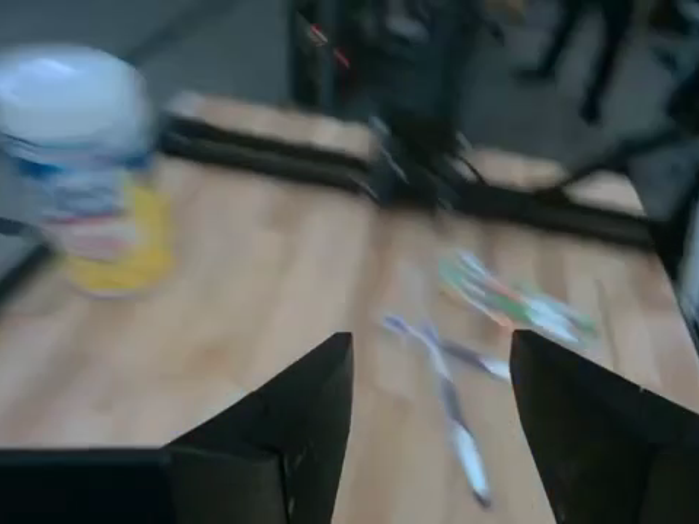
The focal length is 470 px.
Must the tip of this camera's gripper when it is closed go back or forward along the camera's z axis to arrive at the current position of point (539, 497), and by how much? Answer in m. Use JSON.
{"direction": "forward", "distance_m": 0.270}

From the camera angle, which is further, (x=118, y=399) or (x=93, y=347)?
(x=93, y=347)

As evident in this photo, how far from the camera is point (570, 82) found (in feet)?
9.724

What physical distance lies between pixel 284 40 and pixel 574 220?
3.078m

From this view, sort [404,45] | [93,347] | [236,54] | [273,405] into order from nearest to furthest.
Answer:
[273,405] → [93,347] → [404,45] → [236,54]

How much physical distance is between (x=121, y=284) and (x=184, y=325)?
7.8 centimetres

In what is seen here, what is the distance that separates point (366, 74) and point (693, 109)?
7.321 feet

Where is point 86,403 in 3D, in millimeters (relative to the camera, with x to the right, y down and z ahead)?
(-224, 122, 423)

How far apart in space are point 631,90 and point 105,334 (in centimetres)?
331.5

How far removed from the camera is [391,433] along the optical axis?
0.415 meters

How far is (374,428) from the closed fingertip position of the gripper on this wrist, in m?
0.336

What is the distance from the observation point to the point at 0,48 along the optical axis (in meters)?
2.789

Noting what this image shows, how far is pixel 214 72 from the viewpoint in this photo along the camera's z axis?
9.191ft

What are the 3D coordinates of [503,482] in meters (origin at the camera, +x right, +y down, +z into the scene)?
(0.130, 0.187, 0.386)

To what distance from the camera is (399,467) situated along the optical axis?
39.3cm

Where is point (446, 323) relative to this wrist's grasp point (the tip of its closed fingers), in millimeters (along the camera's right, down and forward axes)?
(86, 48, 401)

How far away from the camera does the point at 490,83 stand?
9.318 feet

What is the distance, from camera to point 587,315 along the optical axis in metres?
0.529

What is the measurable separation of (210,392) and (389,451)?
0.555ft

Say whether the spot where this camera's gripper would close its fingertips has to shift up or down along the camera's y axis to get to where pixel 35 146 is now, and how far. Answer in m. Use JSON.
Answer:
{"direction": "up", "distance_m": 0.109}

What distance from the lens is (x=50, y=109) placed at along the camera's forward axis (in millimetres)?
377

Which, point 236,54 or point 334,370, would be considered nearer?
point 334,370

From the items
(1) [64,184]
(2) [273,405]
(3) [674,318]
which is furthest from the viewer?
(3) [674,318]

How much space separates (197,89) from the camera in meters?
2.636

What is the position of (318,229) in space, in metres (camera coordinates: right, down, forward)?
(-0.038, -0.041, 0.608)

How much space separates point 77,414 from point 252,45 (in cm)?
314.4
